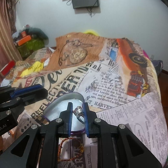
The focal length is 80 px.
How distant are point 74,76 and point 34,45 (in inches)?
59.36

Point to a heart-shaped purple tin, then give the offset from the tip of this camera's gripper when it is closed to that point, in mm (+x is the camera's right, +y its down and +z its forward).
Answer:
(65, 102), offset (-34, 6, 59)

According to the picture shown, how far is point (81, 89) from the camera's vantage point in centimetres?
24.3

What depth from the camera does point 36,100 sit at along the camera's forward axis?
9.8 cm

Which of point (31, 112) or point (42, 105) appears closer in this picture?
point (31, 112)

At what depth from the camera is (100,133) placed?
0.061 m

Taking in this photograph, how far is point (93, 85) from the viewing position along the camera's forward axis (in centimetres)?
24.7

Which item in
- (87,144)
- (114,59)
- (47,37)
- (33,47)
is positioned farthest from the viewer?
(47,37)

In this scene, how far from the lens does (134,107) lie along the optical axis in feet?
0.591

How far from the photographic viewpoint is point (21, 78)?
307 mm

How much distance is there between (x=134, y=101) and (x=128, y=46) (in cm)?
51.2

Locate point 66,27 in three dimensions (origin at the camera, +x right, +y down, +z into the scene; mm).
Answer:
(-281, -1016, 1134)

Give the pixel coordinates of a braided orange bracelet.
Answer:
(68, 149)

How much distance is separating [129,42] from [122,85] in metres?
0.512

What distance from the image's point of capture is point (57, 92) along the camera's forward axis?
23.6 cm

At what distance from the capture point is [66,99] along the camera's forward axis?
19.3 cm

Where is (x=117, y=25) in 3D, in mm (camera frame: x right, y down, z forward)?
(547, -905, 926)

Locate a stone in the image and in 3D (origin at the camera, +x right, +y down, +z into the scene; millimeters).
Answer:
(78,111), at (-8, 43, 120)

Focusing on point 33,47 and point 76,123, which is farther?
point 33,47

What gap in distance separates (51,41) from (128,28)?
148.6 cm
